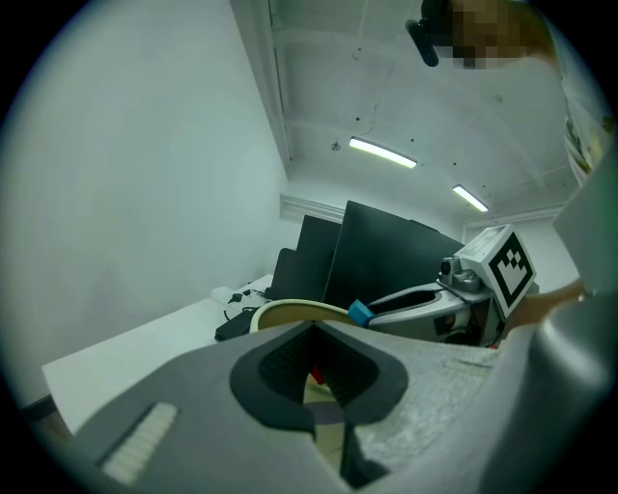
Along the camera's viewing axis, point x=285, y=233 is 11 feet out.
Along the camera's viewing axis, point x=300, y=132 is 9 feet out.
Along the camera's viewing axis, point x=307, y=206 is 10 feet out.
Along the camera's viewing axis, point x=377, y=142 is 8 feet out.
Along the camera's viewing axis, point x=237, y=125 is 3 feet out.
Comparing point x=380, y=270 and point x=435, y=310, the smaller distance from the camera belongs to point x=435, y=310.
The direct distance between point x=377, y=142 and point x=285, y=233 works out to 9 feet.
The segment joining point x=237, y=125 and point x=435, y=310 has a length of 6 feet.
